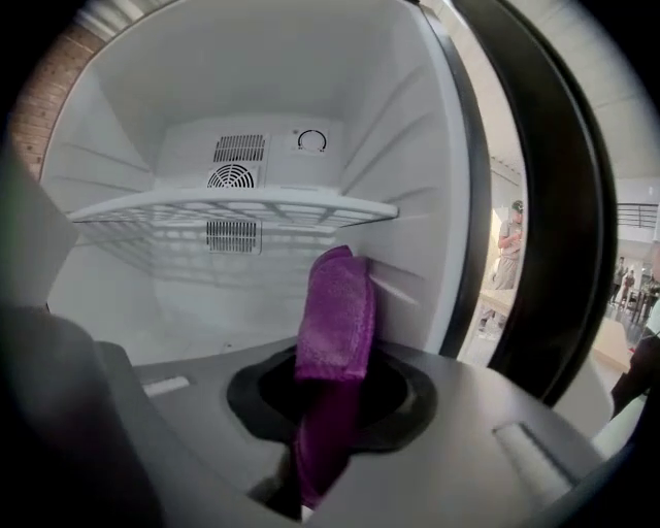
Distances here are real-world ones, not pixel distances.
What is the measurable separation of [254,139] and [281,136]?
0.045 m

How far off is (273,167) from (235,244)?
0.137 m

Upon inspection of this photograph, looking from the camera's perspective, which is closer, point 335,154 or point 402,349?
point 402,349

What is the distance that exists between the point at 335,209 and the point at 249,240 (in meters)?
0.190

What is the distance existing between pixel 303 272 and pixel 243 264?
99 mm

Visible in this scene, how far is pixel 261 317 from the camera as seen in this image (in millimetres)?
246

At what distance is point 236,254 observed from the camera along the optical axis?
22.8cm

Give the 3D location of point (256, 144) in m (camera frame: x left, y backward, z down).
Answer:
(0.124, -0.202, -0.189)

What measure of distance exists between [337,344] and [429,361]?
0.164ft

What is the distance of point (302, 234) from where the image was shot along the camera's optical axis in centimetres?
24.0

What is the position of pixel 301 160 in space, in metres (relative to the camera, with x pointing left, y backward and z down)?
(0.049, -0.218, -0.160)

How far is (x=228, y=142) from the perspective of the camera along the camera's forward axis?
7.60 inches

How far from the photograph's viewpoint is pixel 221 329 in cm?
23.4

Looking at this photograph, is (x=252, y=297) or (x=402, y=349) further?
(x=252, y=297)

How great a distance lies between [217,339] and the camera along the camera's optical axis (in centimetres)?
22.0

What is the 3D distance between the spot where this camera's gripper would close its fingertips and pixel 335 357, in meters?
0.035

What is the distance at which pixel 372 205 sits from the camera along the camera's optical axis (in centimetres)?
9.1

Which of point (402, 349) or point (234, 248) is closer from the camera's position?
point (402, 349)

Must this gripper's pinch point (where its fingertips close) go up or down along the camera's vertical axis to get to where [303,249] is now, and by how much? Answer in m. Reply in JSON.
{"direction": "up", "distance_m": 0.073}

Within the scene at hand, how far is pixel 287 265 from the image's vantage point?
9.57 inches

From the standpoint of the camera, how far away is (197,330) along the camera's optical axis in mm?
224

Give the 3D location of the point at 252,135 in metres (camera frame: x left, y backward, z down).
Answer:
(0.133, -0.197, -0.207)

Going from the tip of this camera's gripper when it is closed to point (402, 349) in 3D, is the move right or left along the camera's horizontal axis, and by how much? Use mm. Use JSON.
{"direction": "right", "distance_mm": 48}

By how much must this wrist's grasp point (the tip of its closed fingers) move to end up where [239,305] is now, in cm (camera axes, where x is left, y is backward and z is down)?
(15.2, -13.2, 2.3)

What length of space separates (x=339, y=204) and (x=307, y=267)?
0.568 feet
